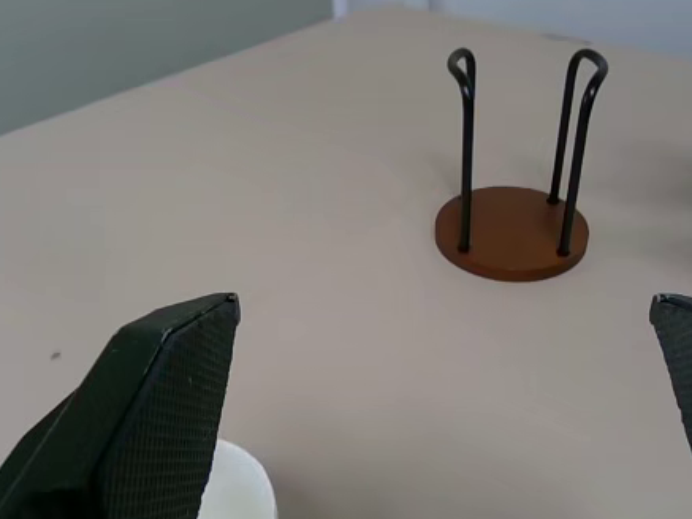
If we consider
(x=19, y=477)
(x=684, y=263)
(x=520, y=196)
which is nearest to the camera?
(x=19, y=477)

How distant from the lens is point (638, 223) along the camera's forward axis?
41.7 centimetres

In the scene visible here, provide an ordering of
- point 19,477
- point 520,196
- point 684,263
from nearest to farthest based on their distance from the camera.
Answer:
point 19,477
point 684,263
point 520,196

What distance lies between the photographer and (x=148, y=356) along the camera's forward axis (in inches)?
2.89

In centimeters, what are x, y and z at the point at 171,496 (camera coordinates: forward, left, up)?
(7.5, 2.1, -2.8)

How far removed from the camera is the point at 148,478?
0.069m

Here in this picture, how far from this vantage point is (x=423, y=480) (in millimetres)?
280

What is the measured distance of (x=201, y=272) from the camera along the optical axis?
0.423 meters

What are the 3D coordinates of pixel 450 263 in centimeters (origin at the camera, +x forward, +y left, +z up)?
(40.7, -6.9, -0.3)

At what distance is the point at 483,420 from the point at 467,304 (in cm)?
8.8

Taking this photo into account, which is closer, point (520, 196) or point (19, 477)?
point (19, 477)

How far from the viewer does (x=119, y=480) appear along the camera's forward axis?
6.3 cm

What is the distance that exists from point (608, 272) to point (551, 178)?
11.7 cm

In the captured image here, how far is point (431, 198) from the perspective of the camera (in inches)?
18.49

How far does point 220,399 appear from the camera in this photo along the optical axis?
9.6cm

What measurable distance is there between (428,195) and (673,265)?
0.180 meters

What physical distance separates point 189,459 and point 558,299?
0.325 metres

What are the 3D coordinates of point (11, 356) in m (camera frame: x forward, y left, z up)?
(0.377, 0.199, -0.058)

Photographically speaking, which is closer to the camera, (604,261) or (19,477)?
(19,477)

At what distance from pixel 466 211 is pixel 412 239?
4.6 centimetres

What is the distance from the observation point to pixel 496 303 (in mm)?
373
